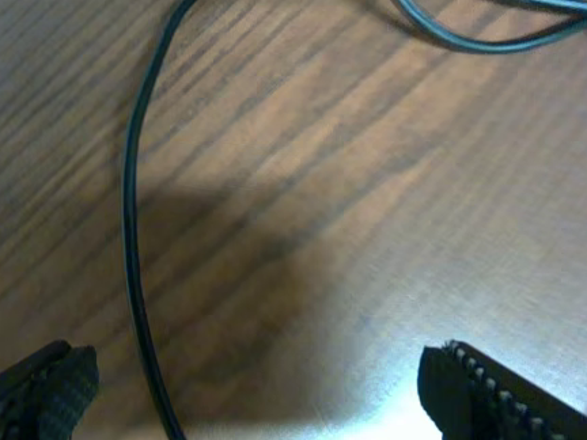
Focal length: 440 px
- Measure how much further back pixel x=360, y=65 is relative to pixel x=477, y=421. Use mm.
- 73 mm
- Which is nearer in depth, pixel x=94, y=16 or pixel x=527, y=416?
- Pixel x=527, y=416
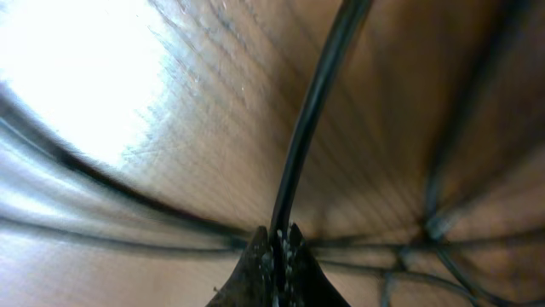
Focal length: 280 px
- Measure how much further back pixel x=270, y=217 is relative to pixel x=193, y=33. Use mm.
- 41 mm
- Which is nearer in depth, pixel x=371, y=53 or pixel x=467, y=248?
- Pixel x=371, y=53
